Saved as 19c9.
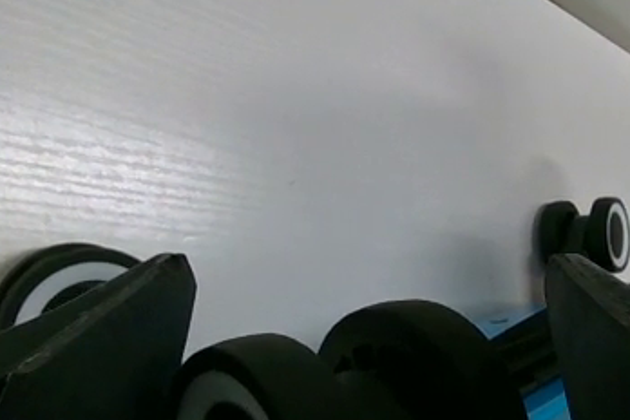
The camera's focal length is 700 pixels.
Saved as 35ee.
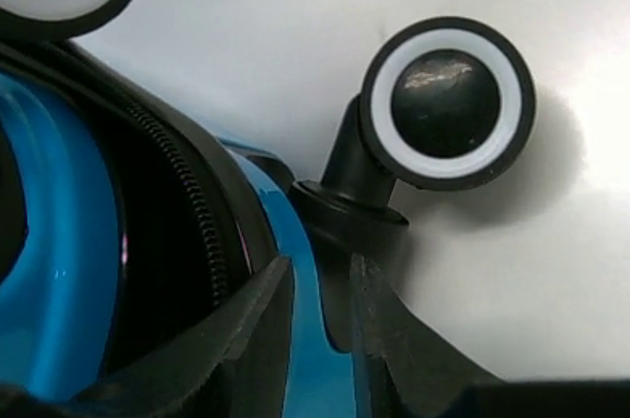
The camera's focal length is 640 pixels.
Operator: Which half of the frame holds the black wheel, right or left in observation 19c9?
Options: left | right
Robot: left
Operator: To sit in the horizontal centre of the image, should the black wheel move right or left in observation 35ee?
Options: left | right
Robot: left
